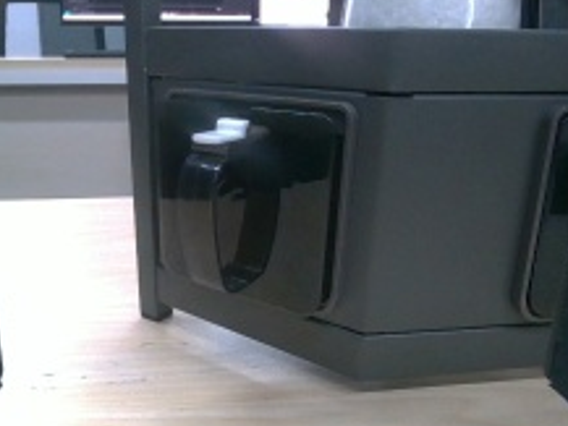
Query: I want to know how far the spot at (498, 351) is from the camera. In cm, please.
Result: Looks like 20.4 cm.
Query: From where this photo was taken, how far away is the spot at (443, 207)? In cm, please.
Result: I'd say 18.4 cm.
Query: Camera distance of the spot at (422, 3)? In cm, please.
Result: About 25.8 cm.
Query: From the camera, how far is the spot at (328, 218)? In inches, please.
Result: Around 7.1 in.
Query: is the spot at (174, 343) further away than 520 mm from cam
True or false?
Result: false
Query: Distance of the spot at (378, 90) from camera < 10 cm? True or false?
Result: false
